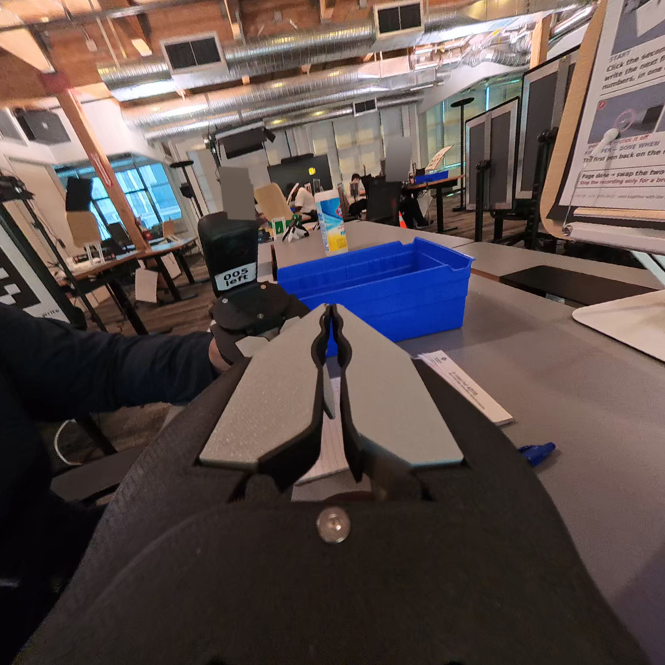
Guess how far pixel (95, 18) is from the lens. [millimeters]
roughly 2865mm
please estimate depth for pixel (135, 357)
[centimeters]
roughly 39.4cm
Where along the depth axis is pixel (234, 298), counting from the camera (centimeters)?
roughly 27.6cm
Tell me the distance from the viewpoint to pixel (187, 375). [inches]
roughly 14.8in
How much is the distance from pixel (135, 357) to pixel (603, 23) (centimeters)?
roughly 64.7cm
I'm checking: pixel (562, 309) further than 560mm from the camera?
no
